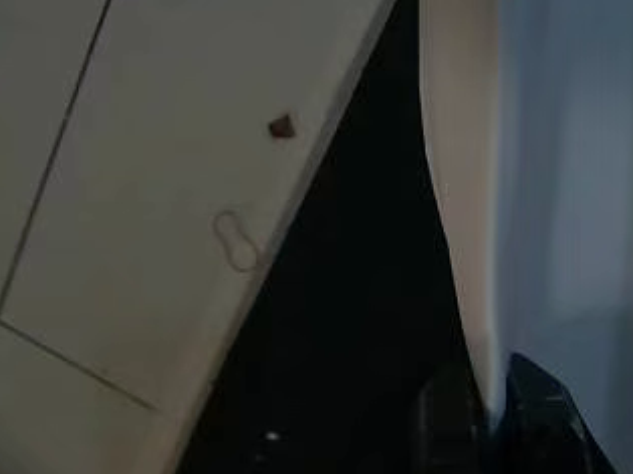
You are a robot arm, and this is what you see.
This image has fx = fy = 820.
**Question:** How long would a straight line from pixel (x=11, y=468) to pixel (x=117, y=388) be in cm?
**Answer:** 17.0 cm

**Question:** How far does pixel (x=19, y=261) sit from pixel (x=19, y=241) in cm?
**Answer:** 2.0 cm

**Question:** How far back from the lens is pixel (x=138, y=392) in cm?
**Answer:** 84.4 cm

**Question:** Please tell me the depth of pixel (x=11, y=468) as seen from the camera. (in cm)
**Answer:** 91.0 cm

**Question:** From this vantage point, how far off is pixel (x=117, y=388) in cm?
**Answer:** 84.9 cm

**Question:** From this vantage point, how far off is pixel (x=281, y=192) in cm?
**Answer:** 75.4 cm

